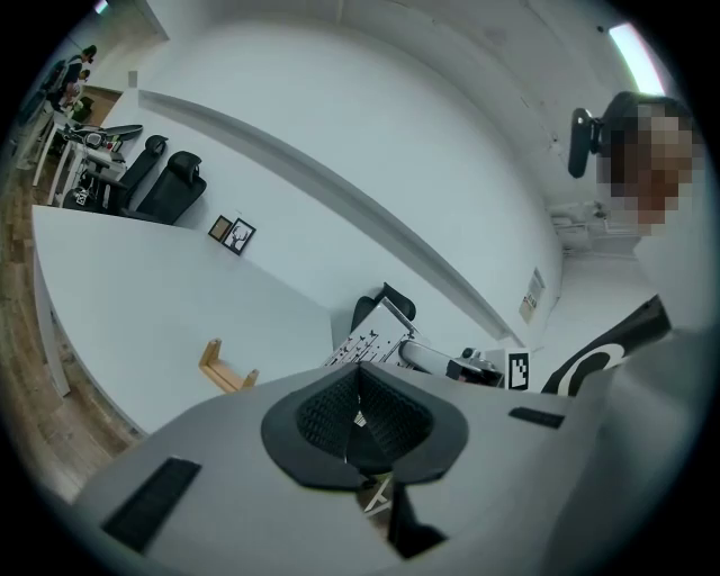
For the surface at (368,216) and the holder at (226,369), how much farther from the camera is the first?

roughly 0.822m

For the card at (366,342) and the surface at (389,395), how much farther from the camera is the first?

roughly 0.117m

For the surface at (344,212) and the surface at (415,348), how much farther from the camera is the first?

roughly 0.844m

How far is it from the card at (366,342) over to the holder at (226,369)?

roughly 0.261m

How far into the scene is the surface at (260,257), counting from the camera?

roughly 0.993m

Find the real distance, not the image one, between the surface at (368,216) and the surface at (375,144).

roughly 0.467m

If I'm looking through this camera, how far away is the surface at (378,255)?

roughly 1.113m

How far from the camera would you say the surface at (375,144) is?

roughly 0.874m

